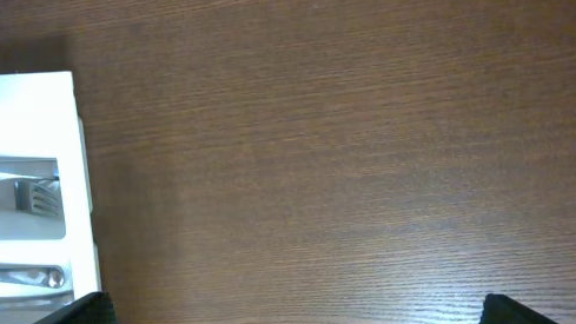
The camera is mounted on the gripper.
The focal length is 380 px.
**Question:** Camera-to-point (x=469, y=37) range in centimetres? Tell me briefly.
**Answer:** I'd say 28.2 cm.

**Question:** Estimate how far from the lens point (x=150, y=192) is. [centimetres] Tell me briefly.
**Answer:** That's 31.2 cm.

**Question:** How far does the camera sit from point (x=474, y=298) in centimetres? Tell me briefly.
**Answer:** 30.1 cm from the camera.

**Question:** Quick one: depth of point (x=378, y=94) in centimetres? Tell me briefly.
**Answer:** 29.1 cm, roughly.

